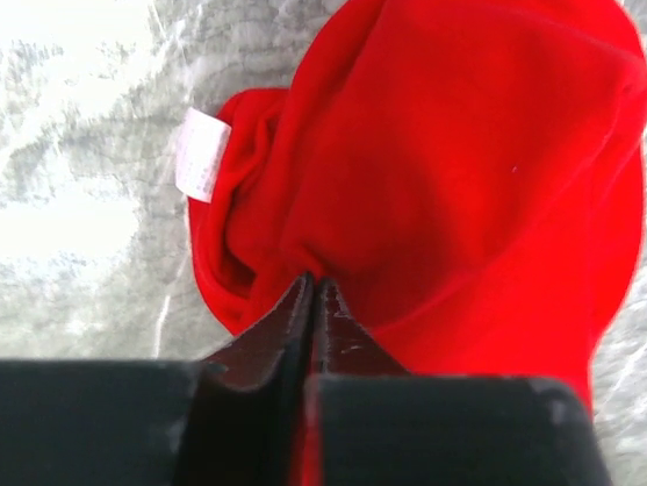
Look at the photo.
Of the two, the white label at (201, 168) and point (497, 27), which is closest to the camera? Tell me briefly.
Answer: Point (497, 27) is closer to the camera.
Depth to point (580, 202), please. Answer in inches. Tell me briefly.
Answer: Maybe 7.0 in.
From the camera, how far is point (15, 283)? Answer in inches. Tell me briefly.
Answer: Approximately 6.8 in.
Please tell me the depth of point (604, 226) as seen from the camera. Answer in inches. Tell me briefly.
Answer: The depth is 8.4 in.
